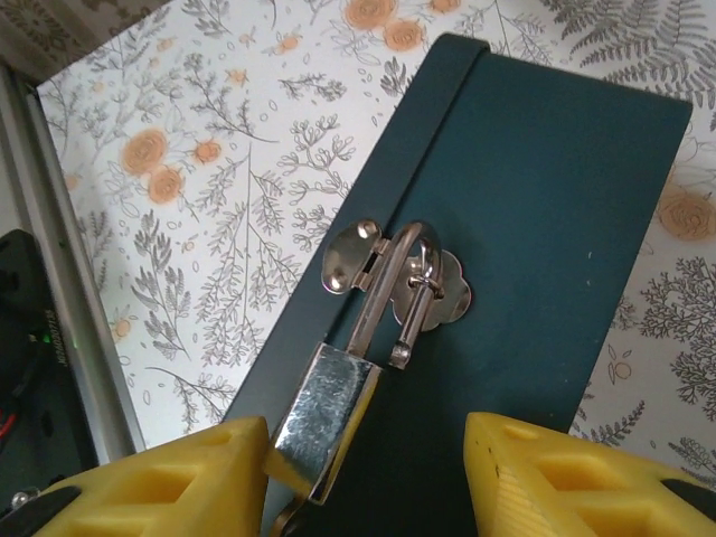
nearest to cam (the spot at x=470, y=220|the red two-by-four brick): Red two-by-four brick not found.
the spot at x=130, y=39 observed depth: 38.3 centimeters.
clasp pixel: x=394, y=281
